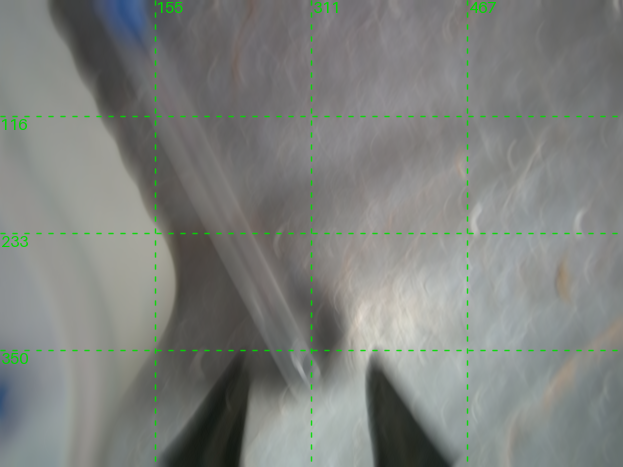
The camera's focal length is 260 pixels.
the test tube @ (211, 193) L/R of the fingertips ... left
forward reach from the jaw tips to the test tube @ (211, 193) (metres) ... 0.03
